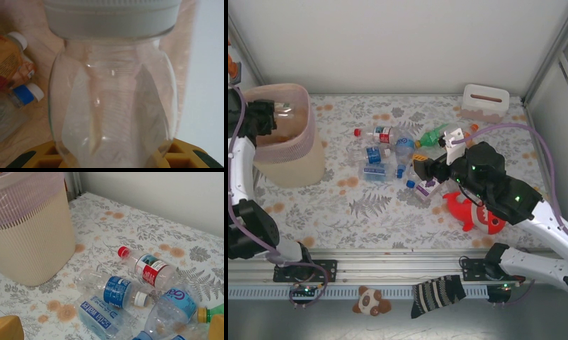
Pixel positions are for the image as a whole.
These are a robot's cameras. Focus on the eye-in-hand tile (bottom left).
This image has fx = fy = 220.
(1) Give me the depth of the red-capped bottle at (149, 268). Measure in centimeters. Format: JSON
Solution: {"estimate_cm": 49.6}
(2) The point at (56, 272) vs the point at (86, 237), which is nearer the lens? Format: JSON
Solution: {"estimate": "point at (56, 272)"}
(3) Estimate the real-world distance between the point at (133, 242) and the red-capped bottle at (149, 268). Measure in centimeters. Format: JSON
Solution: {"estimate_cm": 18.1}
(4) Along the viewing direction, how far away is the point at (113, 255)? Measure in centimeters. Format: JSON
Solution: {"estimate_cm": 62.6}
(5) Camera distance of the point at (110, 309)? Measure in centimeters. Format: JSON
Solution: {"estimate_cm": 44.1}
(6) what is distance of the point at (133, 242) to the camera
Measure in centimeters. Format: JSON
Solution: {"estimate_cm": 66.1}
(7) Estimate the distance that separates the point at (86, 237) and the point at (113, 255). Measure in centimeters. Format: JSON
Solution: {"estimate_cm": 12.9}
